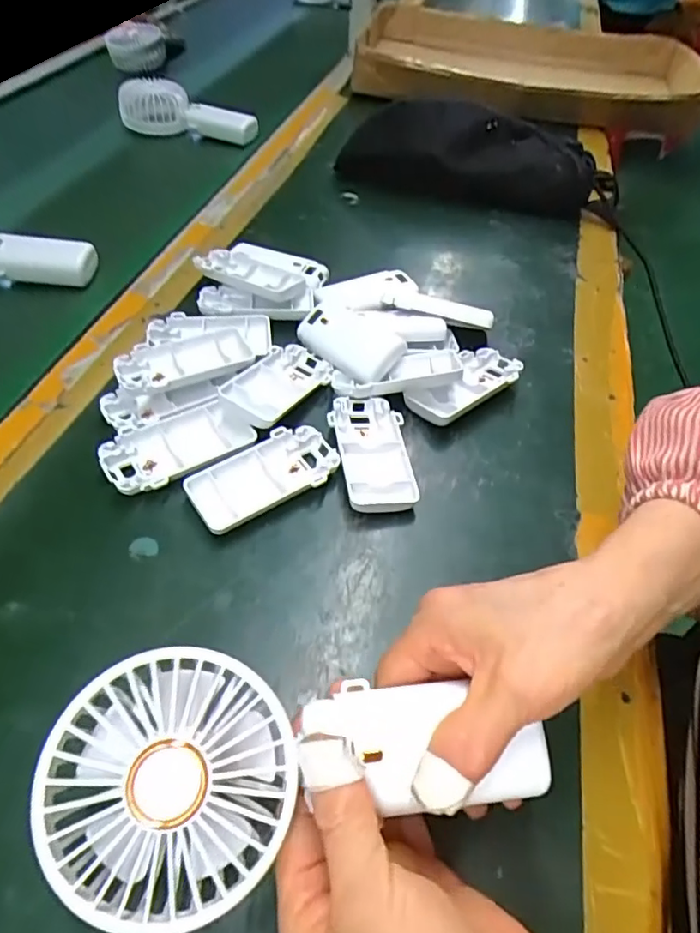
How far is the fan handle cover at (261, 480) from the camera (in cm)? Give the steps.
Edges: (195, 510), (328, 443)
Physical size ≈ 9.5 cm
Size in the image = sqrt((328 - 195)^2 + (510 - 443)^2) = 149 px
Focal length ≈ 570 px
Depth = focal length * physical size / size in the image = 570 * 9.5 / 149 = 36.3 cm
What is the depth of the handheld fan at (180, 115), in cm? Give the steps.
Edges: (117, 103), (256, 118)
Physical size ≈ 18.6 cm
Size in the image = sqrt((256 - 117)^2 + (118 - 103)^2) = 140 px
Depth = focal length * physical size / size in the image = 570 * 18.6 / 140 = 75.7 cm
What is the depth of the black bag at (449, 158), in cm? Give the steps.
Edges: (350, 136), (595, 176)
Physical size ≈ 27.3 cm
Size in the image = sqrt((595 - 350)^2 + (176 - 136)^2) = 248 px
Depth = focal length * physical size / size in the image = 570 * 27.3 / 248 = 62.7 cm
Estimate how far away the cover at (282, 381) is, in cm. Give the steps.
Edges: (236, 414), (313, 355)
Physical size ≈ 7.0 cm
Size in the image = sqrt((313 - 236)^2 + (414 - 355)^2) = 97 px
Depth = focal length * physical size / size in the image = 570 * 7.0 / 97 = 41.1 cm
